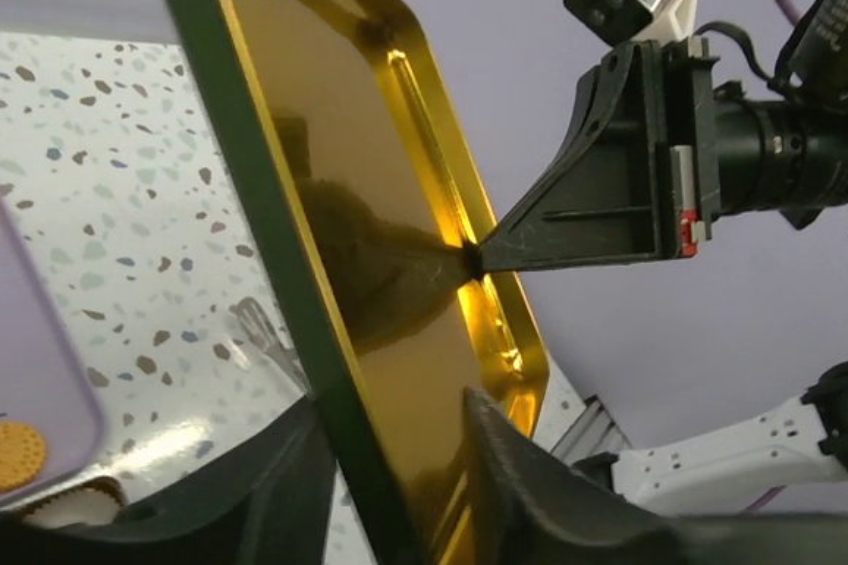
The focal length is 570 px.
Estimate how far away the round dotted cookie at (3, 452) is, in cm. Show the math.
Physical size ≈ 4.7 cm
Endpoints: (3, 421), (3, 490)
Size in pixels = 490 − 421 = 69 px
Distance = focal length × physical size ÷ size in pixels = 570 × 4.7 ÷ 69 = 38.8 cm
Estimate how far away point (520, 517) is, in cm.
6.9
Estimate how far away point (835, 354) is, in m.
0.72
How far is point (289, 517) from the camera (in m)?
0.09
